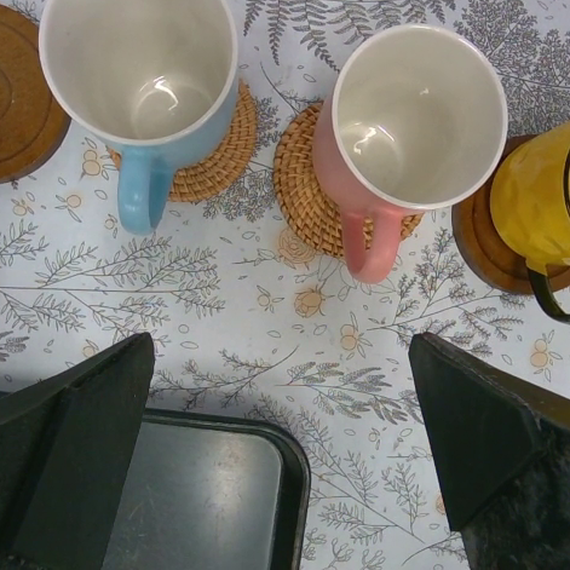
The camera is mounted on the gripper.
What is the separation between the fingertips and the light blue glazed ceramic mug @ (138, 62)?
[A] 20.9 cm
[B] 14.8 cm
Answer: A
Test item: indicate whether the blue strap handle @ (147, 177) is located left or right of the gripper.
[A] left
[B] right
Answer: A
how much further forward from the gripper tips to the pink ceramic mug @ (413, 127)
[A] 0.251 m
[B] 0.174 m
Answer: B
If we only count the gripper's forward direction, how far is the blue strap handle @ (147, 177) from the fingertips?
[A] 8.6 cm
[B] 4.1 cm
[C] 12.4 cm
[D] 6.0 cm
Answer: A
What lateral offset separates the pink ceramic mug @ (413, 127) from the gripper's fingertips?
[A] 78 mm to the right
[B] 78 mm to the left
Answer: A
